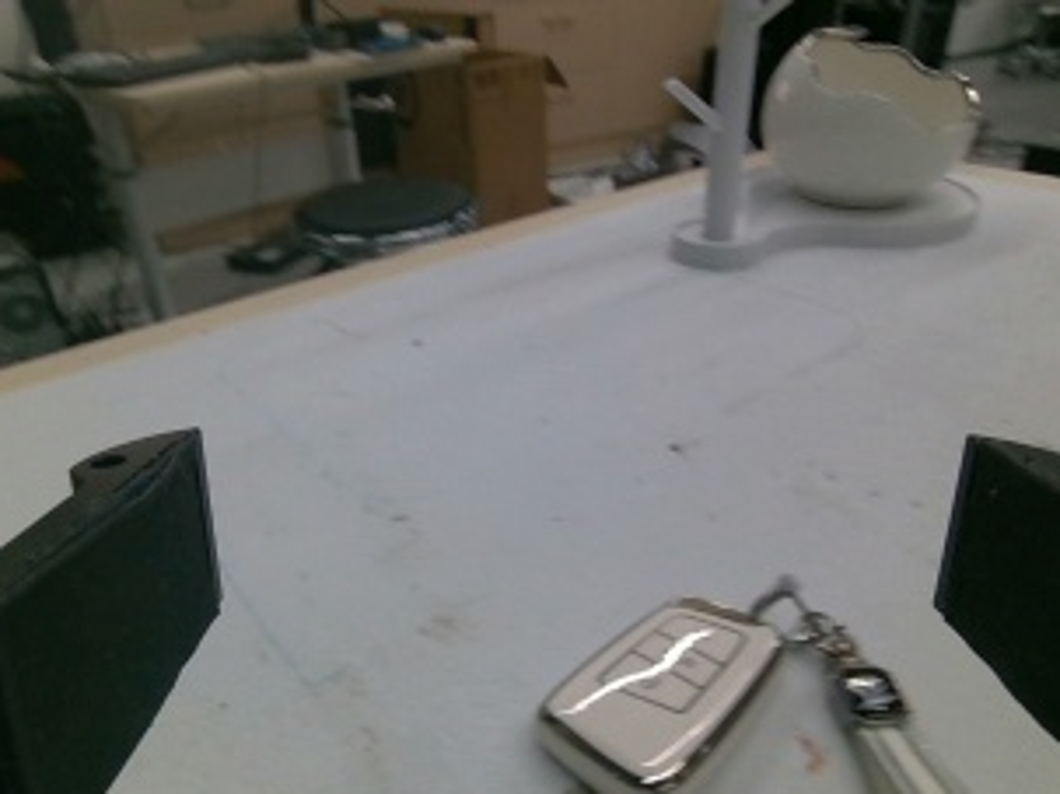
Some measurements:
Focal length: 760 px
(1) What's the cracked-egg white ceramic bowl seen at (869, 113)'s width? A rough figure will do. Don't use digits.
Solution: Thirteen centimetres
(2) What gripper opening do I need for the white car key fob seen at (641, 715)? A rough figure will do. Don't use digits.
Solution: Four centimetres
